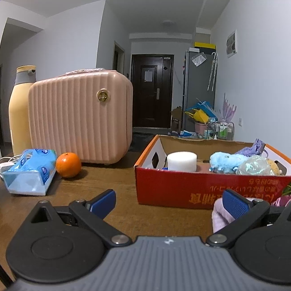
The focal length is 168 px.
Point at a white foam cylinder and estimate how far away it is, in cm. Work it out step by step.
Position in the image: (181, 161)
Edges: (167, 160), (197, 162)
Apparent size = √((197 − 167)² + (162 − 160)²) = 30 px
Real size ≈ 5.8 cm
Depth = focal length × real size ÷ apparent size = 168 × 5.8 ÷ 30 = 32.5 cm
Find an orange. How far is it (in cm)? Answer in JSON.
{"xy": [68, 164], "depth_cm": 31.6}
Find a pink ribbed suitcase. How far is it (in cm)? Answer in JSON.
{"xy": [81, 120], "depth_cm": 35.7}
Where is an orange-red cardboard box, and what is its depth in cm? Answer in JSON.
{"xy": [192, 190], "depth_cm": 25.1}
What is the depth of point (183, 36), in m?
3.68
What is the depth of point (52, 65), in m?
2.11
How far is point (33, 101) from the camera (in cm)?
32.9
